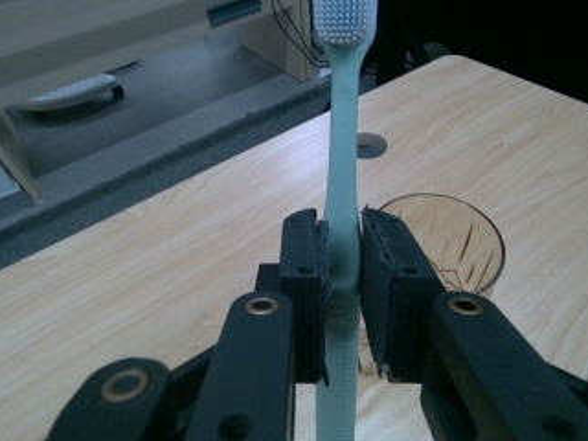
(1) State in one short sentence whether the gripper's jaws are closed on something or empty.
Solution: The jaws are closed on a toothbrush.
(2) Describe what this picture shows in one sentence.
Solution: A dark robotic gripper holds a pale green toothbrush upright above a light wood table, with an amber-tinted glass standing behind it.
(3) What's the depth of the spot at pixel 335,68 in this frame (millimeters)?
Solution: 95
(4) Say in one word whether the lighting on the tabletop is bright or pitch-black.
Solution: Bright
